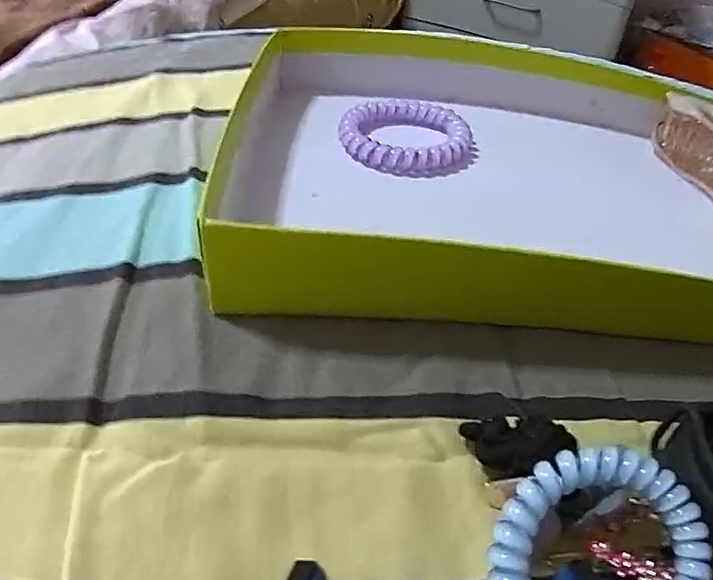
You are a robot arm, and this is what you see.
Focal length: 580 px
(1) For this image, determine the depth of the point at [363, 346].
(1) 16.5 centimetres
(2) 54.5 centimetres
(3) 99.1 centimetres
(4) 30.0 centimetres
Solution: (1)
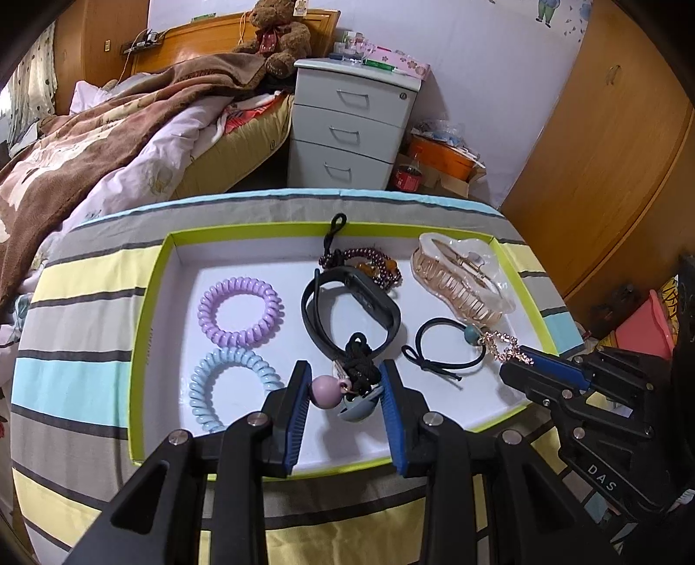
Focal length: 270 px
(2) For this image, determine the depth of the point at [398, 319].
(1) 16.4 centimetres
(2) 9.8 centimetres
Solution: (1)
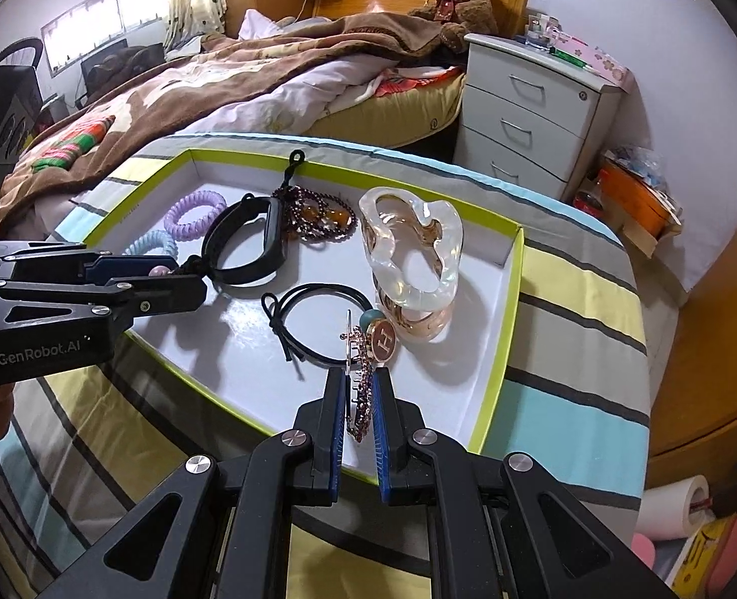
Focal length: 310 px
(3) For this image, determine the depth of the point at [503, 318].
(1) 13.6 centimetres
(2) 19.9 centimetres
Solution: (1)
